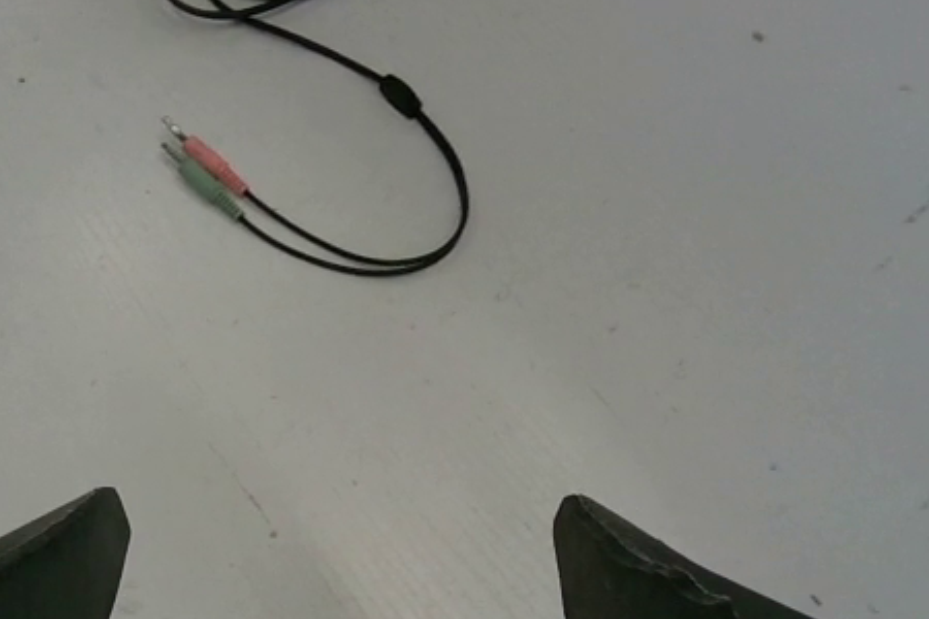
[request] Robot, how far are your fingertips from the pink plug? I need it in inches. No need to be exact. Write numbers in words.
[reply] nine inches
